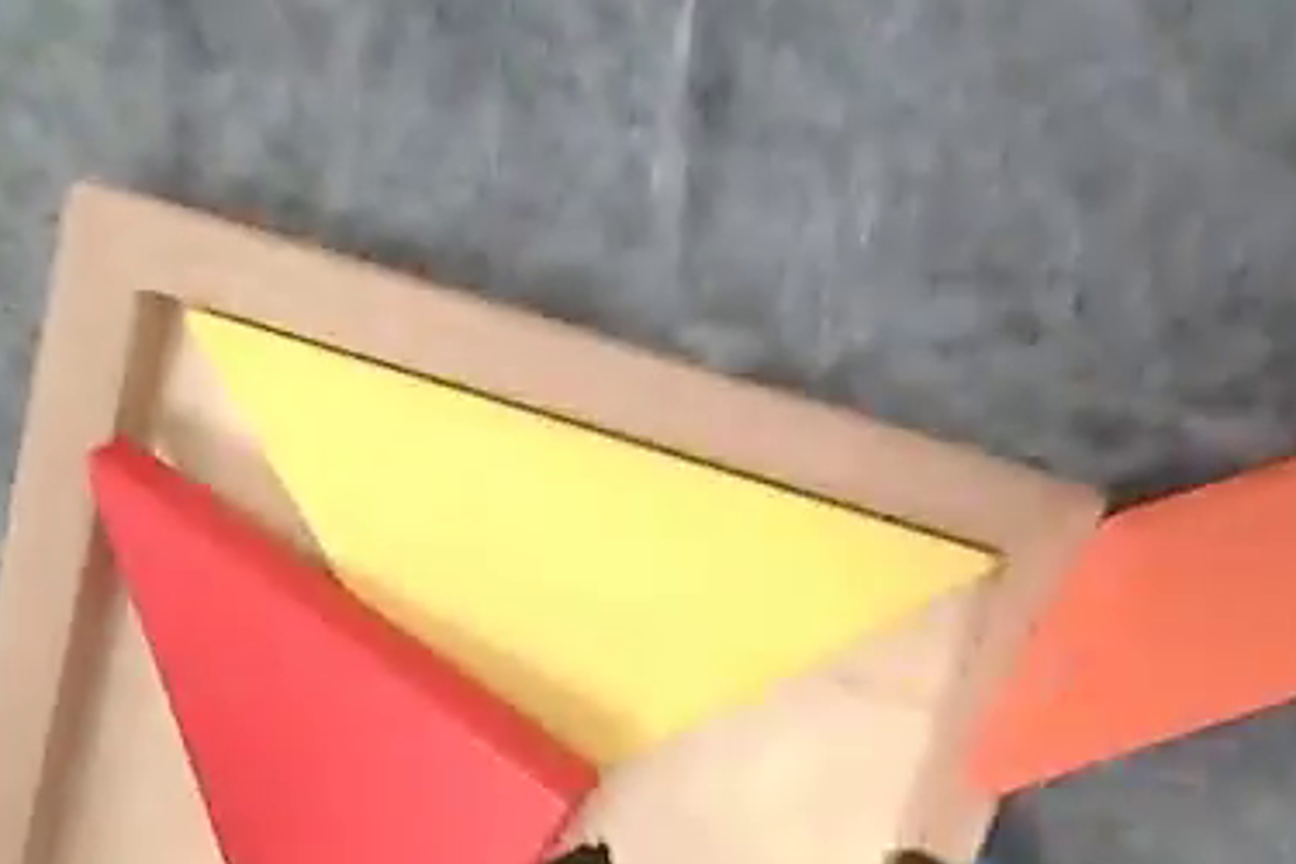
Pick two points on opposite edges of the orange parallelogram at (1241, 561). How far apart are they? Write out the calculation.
Actual size ≈ 2.5 cm
Edges: (1216, 485), (1288, 698)
Size in the image = sqrt((1288 - 1216)^2 + (698 - 485)^2) = 225 px
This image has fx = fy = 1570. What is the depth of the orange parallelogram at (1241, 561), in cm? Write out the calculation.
Depth = focal length * actual size / size in the image = 1570 * 2.5 / 225 = 17.4 cm
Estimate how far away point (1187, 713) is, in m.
0.170
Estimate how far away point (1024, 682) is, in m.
0.177
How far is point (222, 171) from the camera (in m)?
0.182
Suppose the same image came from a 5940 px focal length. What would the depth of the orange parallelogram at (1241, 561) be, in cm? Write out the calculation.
Depth = focal length * actual size / size in the image = 5940 * 2.5 / 225 = 66.0 cm
